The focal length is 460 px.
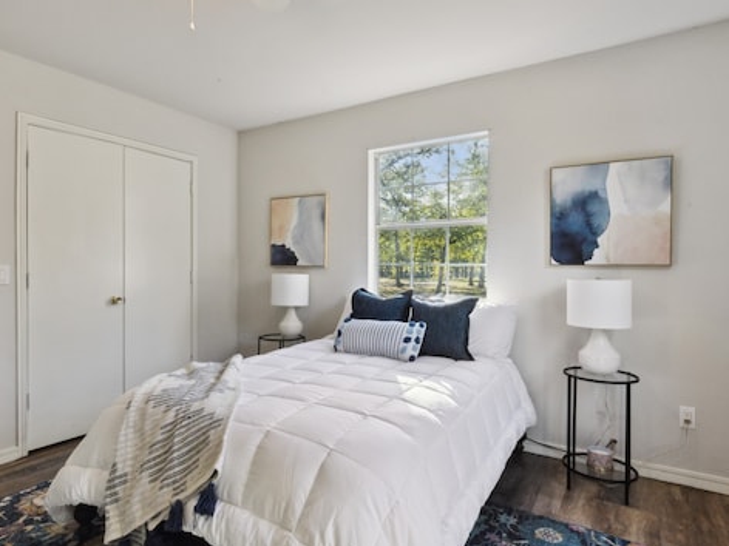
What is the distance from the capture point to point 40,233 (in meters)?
2.79

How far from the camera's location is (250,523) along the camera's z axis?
1.35m

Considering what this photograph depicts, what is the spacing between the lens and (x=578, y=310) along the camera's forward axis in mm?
2465

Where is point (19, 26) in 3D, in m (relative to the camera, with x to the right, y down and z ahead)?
(-1.87, -1.33, 2.33)

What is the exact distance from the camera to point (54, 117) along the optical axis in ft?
9.36

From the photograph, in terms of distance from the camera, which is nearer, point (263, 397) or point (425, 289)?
point (263, 397)

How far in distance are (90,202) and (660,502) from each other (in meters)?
3.82

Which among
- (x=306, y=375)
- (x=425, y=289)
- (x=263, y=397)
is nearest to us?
(x=263, y=397)

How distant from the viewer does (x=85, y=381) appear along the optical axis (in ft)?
10.0

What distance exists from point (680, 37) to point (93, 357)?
4.10m

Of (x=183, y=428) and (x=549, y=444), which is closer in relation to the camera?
(x=183, y=428)

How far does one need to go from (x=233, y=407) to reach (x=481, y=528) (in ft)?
4.11

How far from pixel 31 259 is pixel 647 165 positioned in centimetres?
371

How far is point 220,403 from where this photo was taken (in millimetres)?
1669

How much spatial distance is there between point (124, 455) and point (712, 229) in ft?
9.80

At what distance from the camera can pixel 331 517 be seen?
1250 mm

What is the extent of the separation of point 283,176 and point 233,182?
57 cm

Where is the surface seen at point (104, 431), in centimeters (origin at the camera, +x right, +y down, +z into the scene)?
(-104, 63, 176)

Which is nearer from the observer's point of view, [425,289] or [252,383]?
[252,383]

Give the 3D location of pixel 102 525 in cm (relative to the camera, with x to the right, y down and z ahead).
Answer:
(-117, 112, 197)

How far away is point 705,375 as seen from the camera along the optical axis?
2.56 metres

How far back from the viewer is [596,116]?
2.79 meters

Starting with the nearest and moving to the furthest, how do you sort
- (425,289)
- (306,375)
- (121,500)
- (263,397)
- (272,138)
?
(121,500), (263,397), (306,375), (425,289), (272,138)
